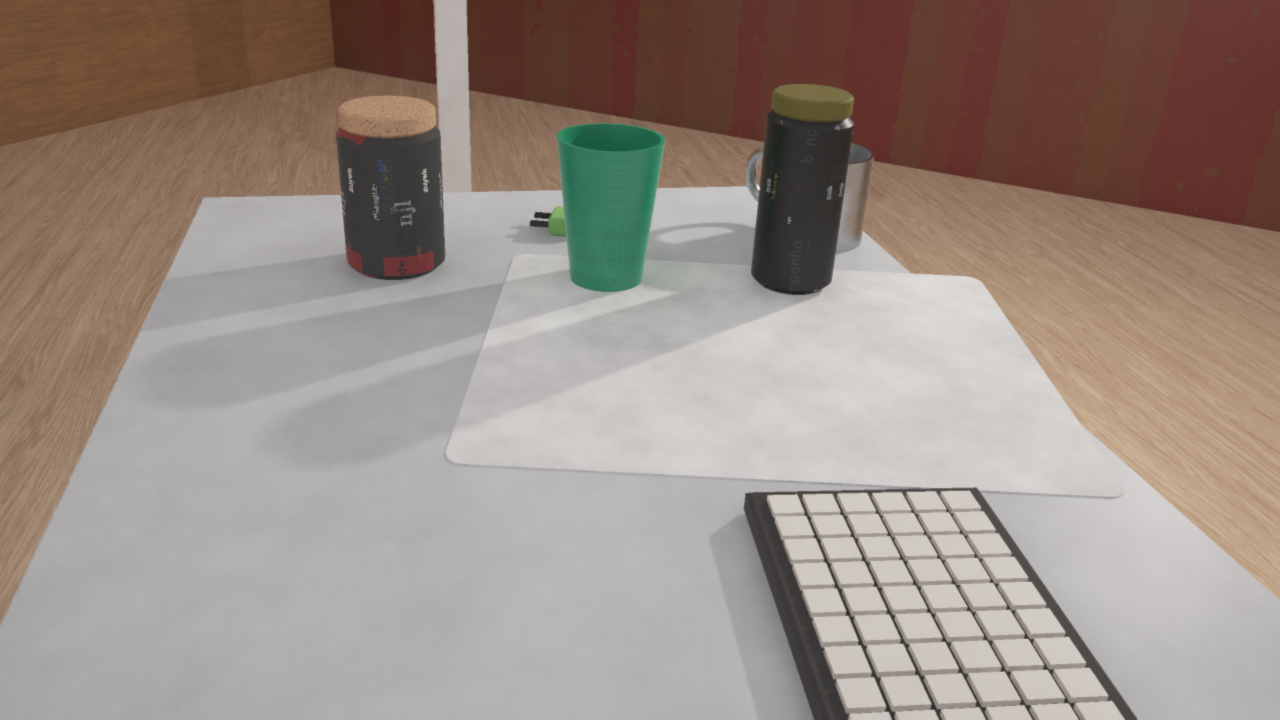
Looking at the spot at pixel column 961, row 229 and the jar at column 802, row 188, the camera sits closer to the jar at column 802, row 188.
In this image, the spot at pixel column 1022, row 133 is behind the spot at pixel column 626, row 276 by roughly 266.7 cm.
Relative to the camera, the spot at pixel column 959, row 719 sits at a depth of 41.7 cm.
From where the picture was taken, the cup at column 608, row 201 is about 77.8 cm away.
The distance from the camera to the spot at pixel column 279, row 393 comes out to 65.6 cm.
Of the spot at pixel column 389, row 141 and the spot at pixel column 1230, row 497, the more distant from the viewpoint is the spot at pixel column 1230, row 497.
